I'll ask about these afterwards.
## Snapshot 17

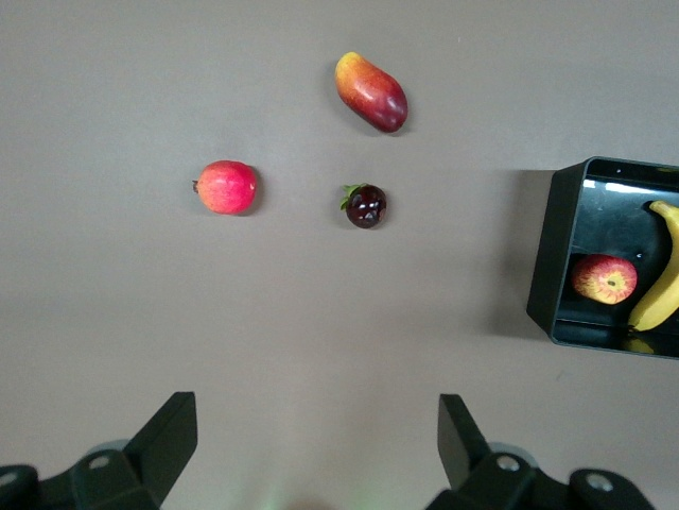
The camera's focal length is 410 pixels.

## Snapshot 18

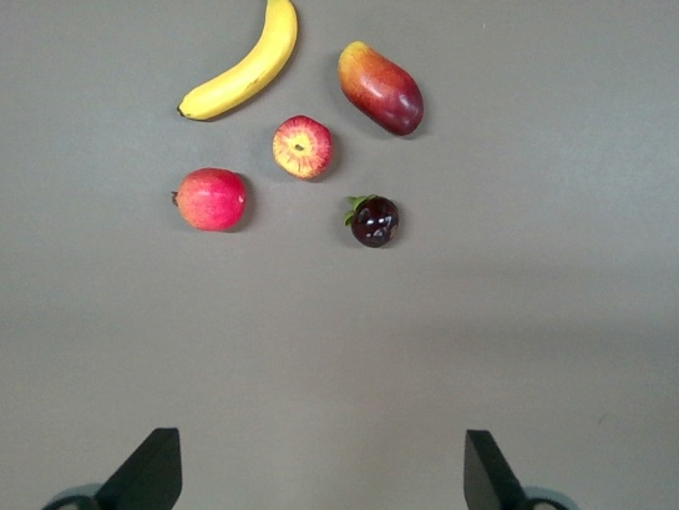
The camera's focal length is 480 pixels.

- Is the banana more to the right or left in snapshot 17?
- Right.
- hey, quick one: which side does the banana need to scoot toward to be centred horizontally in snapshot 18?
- Right.
